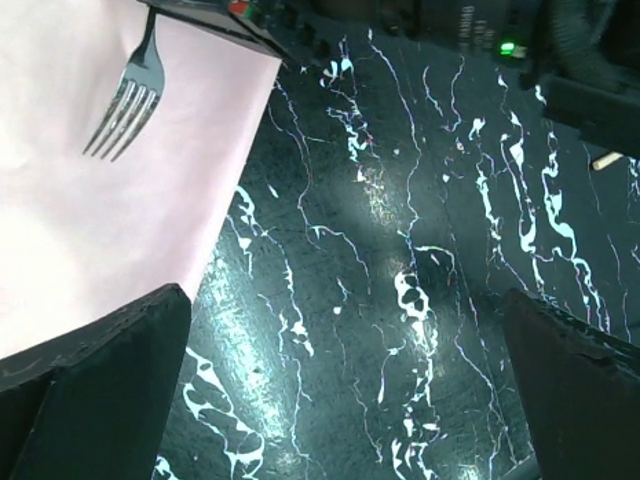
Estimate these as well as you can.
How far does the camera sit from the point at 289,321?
370 mm.
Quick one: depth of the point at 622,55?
175 mm.
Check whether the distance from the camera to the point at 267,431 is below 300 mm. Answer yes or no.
No.
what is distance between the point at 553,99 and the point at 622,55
27 mm.
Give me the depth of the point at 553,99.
195 mm.
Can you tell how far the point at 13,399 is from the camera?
73 mm.
